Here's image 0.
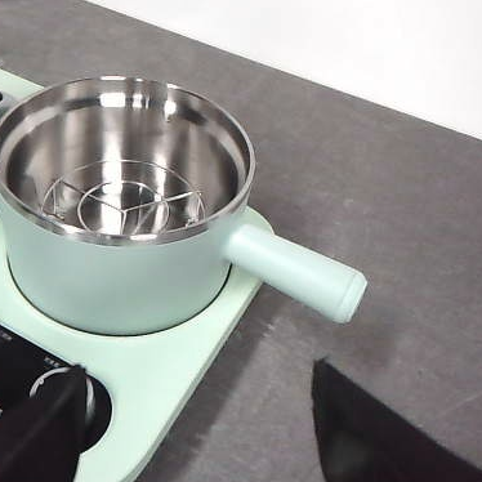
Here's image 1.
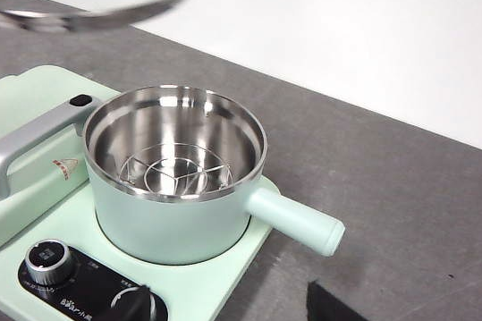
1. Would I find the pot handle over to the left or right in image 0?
Right.
